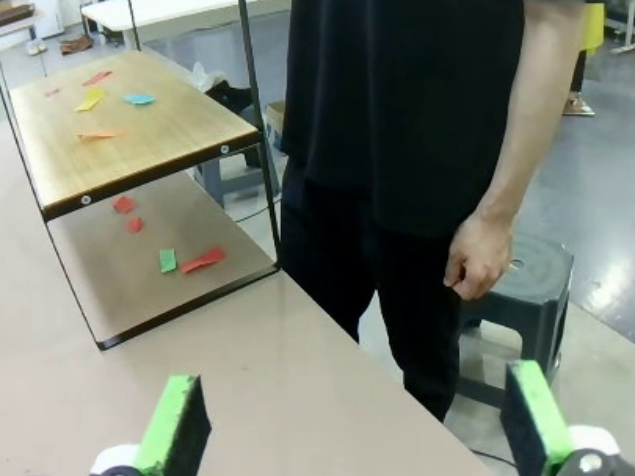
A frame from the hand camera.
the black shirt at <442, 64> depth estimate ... 582 mm
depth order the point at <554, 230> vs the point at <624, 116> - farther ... the point at <624, 116>
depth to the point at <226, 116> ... 532 mm
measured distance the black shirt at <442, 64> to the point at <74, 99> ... 433 mm
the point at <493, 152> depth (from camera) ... 641 mm
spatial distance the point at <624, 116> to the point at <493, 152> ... 2745 mm
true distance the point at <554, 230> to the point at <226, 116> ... 1794 mm
